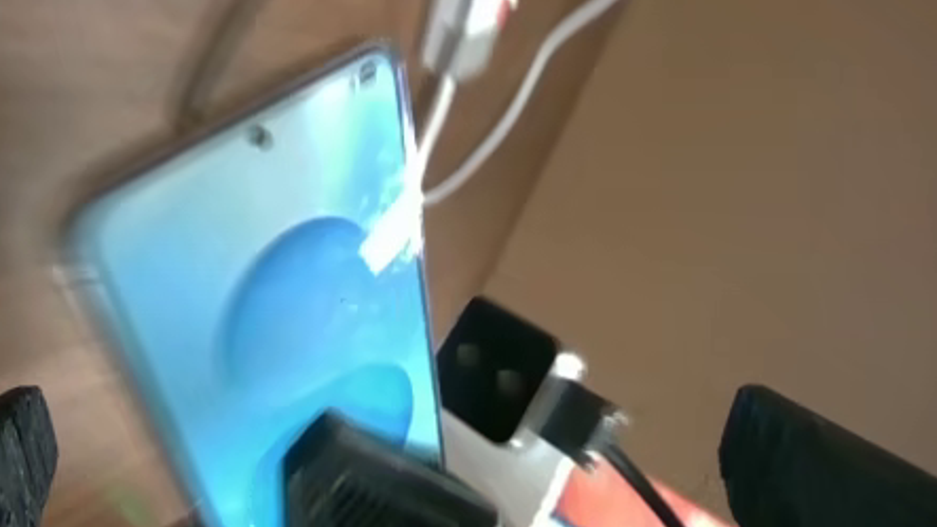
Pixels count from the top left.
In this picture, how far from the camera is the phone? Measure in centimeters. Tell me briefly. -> Maybe 13.4 cm.
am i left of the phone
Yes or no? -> No
